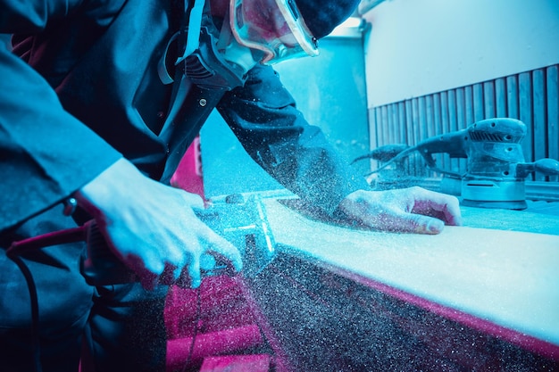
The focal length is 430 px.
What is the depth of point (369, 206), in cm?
63.8
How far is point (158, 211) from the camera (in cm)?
41.1
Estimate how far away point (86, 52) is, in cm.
54.6
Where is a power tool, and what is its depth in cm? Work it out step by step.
Position in the image: (216, 216)
Edges: (10, 253), (270, 232)
Apparent span = √((270 - 10)² + (253 - 232)²) = 261 px
Physical span ≈ 34.0 cm
Distance = focal length · physical span / apparent span = 430 · 34.0 / 261 = 56.0 cm
